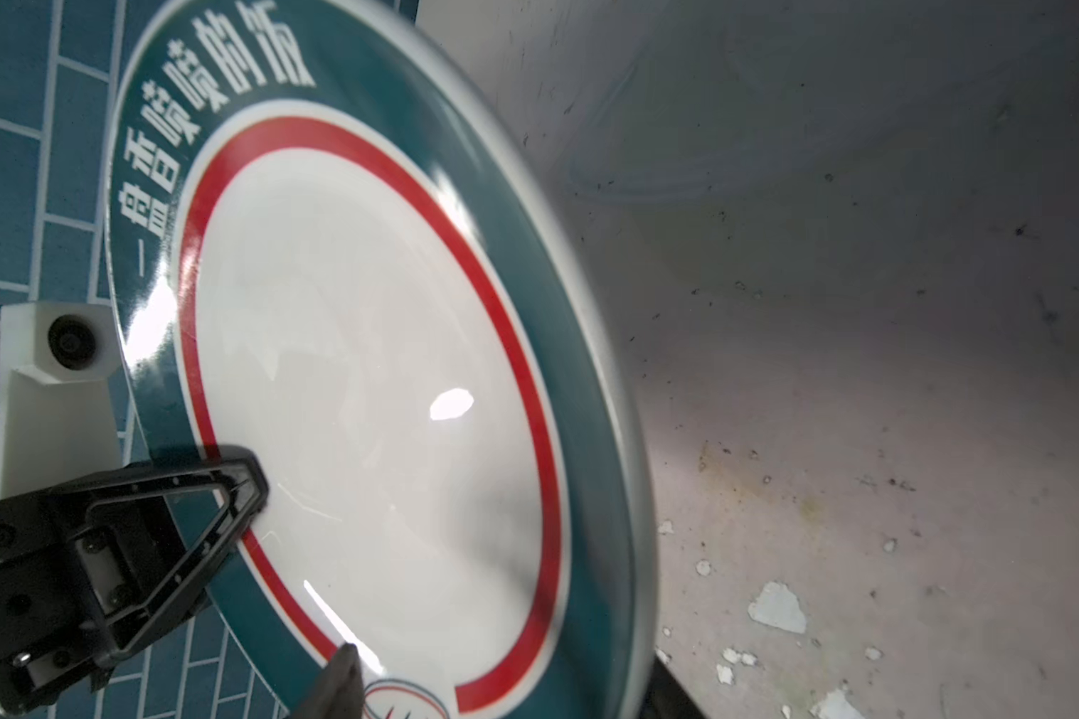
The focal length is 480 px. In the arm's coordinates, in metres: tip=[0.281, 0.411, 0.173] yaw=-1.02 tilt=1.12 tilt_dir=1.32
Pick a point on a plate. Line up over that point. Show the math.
Plate: pixel (361, 322)
Going straight down, the gripper lands at: (518, 657)
Error right in the image ≈ -0.018 m
Error up in the image ≈ 0.068 m
Image right, in the arm's axes = (cos(yaw), sin(yaw)) = (cos(-1.02), sin(-1.02)) = (0.523, -0.852)
Image up, in the arm's axes = (-sin(yaw), cos(yaw)) = (0.852, 0.523)
Move = error right × image right + error up × image up = -0.018 × (0.523, -0.852) + 0.068 × (0.852, 0.523) = (0.049, 0.051) m
Target = tip + move = (0.281, 0.411) + (0.049, 0.051) = (0.330, 0.462) m
Length of the move = √(0.049² + 0.051²) = 0.071 m
Lined up to begin with (within 0.02 m)? 0.071 ≥ 0.02, so no
